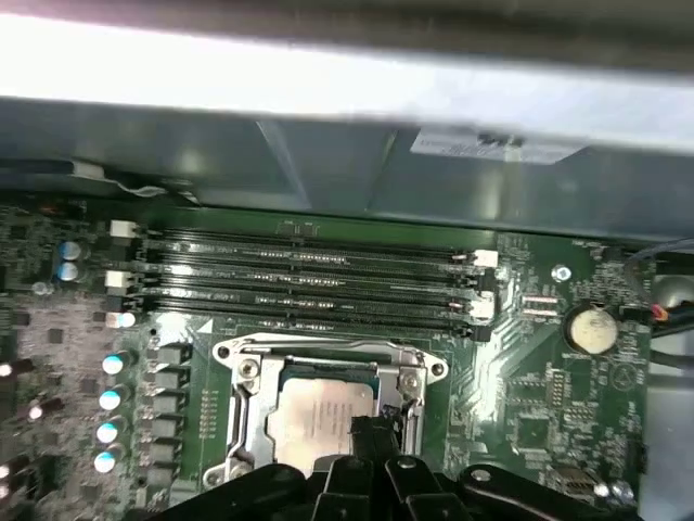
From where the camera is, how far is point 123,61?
4.0cm

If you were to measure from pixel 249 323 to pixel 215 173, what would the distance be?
7.6 centimetres

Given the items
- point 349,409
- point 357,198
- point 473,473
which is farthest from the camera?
point 349,409

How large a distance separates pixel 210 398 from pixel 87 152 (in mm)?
113

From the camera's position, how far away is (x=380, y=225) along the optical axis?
0.627ft

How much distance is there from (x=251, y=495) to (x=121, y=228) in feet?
0.403

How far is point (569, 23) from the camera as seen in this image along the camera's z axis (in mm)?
40

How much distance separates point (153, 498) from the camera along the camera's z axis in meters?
0.189

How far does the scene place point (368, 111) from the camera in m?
0.040

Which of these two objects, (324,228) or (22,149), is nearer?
(22,149)

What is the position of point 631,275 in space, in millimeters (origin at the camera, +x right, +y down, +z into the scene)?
(130, 4, 194)

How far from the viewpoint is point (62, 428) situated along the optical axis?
18.9cm

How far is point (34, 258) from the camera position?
190mm

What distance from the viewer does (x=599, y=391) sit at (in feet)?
0.635

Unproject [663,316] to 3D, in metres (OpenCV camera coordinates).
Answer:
(0.130, 0.020, 0.174)

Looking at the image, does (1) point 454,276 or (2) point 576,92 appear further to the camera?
(1) point 454,276

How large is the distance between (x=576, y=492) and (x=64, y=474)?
22.3 cm
